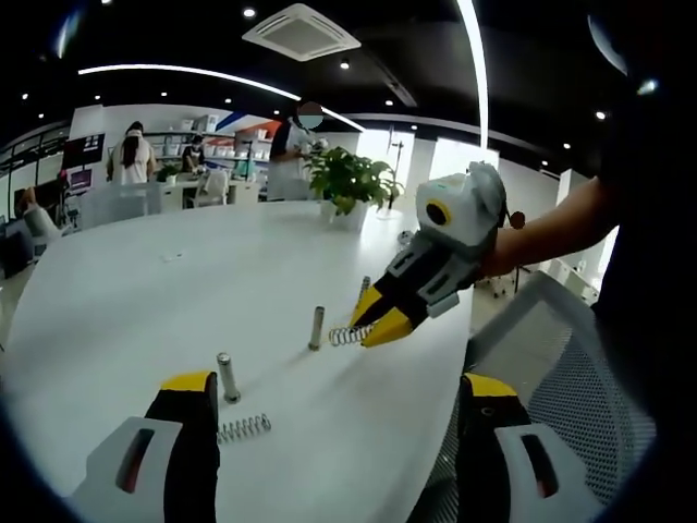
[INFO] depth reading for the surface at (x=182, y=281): 34.6 centimetres
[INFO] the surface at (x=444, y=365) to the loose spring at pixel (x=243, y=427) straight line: 25.4 centimetres
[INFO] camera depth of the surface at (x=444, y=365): 27.2 centimetres
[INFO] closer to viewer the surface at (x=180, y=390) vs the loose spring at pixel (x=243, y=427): The surface at (x=180, y=390)
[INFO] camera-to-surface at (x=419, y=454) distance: 15.0 centimetres
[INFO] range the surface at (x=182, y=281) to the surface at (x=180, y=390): 36.2 centimetres
